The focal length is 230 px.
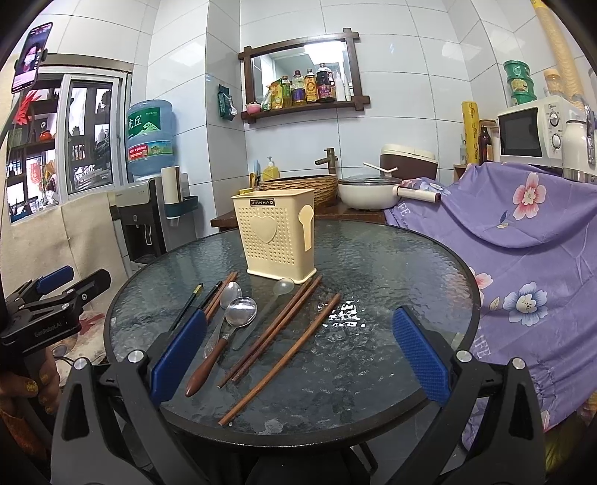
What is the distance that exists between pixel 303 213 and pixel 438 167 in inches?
46.34

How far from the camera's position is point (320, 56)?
1.08 m

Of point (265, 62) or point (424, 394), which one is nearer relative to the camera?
point (424, 394)

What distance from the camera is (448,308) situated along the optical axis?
0.893ft

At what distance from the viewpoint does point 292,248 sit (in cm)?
38.3

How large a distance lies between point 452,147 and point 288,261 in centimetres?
128.7

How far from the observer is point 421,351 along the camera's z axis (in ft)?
0.25

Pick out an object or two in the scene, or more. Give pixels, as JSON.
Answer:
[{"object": "purple flowered cloth", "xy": [522, 231]}, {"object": "clear plastic spoon", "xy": [282, 289]}]

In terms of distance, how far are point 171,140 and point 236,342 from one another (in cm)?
113.7

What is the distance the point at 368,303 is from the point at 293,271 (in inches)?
5.64

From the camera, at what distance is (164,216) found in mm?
945

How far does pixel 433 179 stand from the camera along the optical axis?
97.1 centimetres

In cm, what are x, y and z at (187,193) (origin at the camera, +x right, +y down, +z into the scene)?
(-59.4, -25.1, 111.2)

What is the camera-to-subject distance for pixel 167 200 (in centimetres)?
91.2

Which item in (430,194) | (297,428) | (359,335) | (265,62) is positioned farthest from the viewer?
(265,62)

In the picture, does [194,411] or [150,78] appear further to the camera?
[150,78]

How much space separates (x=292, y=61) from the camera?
1128 mm

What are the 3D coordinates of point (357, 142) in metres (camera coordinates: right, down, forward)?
(0.343, -0.567, 1.213)
